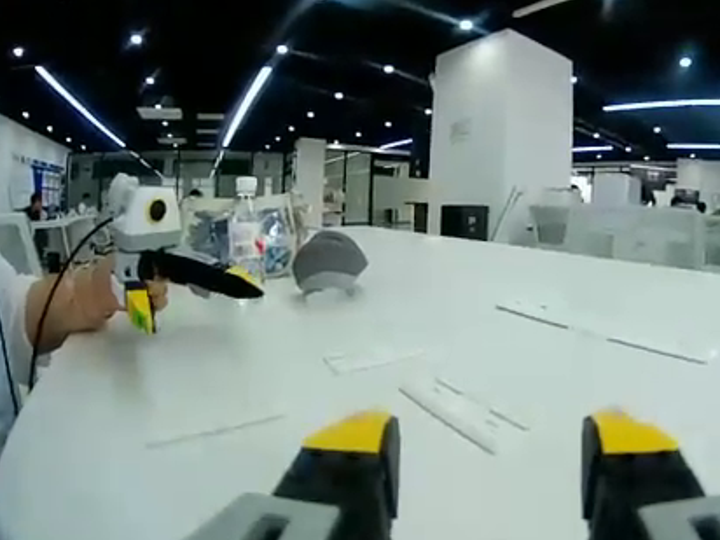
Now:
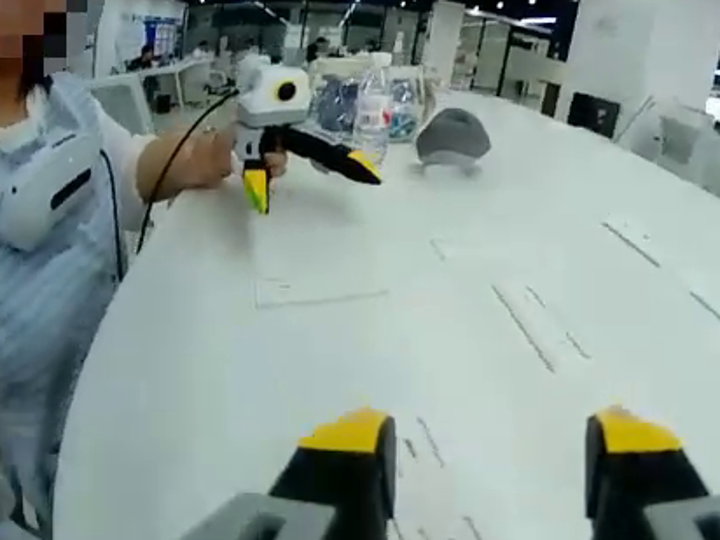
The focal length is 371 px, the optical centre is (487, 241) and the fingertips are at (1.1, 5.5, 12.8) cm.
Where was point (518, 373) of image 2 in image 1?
[450, 462]
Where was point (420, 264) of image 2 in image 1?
[315, 383]
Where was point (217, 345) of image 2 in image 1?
[113, 487]
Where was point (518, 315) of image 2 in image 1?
[434, 409]
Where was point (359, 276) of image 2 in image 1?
[252, 404]
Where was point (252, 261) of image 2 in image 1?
[142, 402]
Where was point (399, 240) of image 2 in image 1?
[289, 363]
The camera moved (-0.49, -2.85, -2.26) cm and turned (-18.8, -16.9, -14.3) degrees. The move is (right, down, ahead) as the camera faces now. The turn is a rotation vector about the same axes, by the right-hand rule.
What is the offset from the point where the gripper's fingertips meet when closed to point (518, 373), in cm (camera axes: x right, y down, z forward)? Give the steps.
Same point in image 1: (450, 462)
Lens distortion: too large to triangulate
Depth ≈ 23.6 cm
Right of the camera ≈ 2.1 cm
Down from the camera ≈ 8.8 cm
Offset = (right, down, depth) − fingertips = (2.1, 8.8, 23.6) − (1.1, 5.5, 12.8) = (1.0, 3.3, 10.8) cm
Between the fingers? no
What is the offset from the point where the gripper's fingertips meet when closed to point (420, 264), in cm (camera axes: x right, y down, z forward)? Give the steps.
Same point in image 1: (315, 383)
Lens distortion: too large to triangulate
Depth ≈ 32.8 cm
Right of the camera = (x − centre x) × depth / focal length = (420 − 487) × 32.8 / 371 = -5.9 cm
Down from the camera = (y − centre y) × depth / focal length = (264 − 241) × 32.8 / 371 = 2.0 cm
Offset = (right, down, depth) − fingertips = (-5.9, 2.0, 32.8) − (1.1, 5.5, 12.8) = (-7.0, -3.5, 20.0) cm
Between the fingers? no
